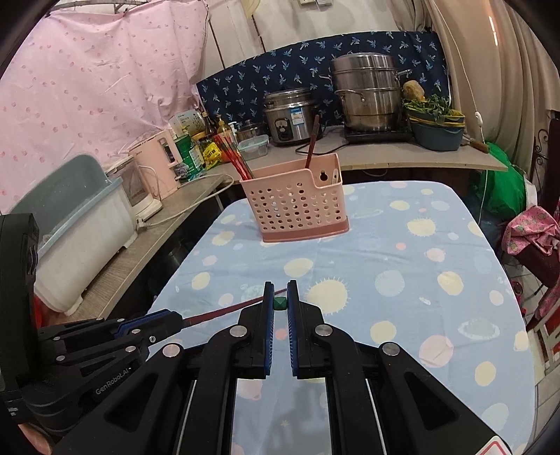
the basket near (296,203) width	7.0 in
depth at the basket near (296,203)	15.6 in
